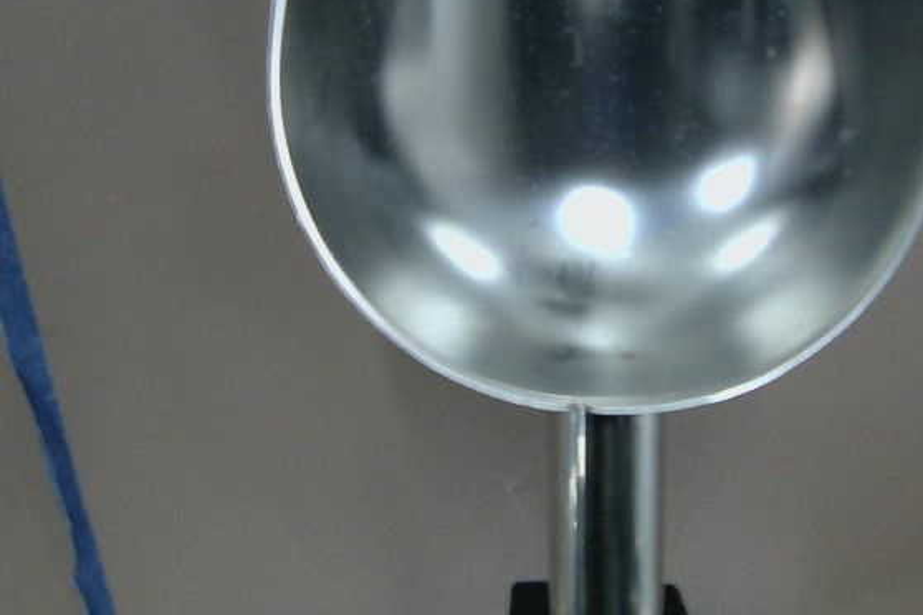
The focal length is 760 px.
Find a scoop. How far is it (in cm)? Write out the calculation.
Pixel: (612, 78)
Endpoints: (298, 218), (922, 218)
Span in pixels = 922 - 298 = 624 px
Physical span ≈ 11.4 cm
Distance from the camera = focal length * physical span / span in pixels = 760 * 11.4 / 624 = 13.9 cm
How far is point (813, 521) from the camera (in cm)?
21.4
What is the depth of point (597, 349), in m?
0.136
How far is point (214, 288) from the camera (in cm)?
19.7
